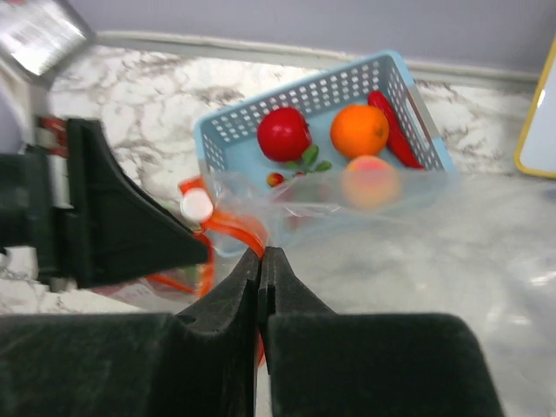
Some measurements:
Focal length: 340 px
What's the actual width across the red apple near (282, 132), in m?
Somewhere near 0.071 m.
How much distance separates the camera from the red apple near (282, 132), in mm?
Estimated at 463 mm.
